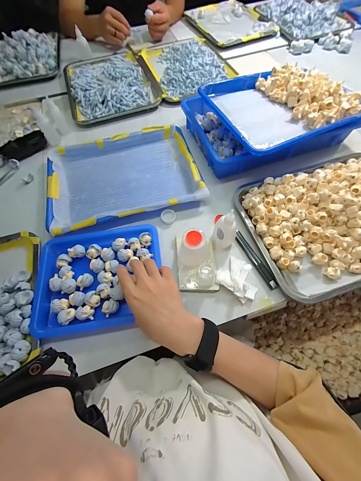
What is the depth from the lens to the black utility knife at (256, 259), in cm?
37.2
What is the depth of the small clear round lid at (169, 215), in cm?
41.9
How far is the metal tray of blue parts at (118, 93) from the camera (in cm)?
63.7
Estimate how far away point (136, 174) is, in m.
0.447
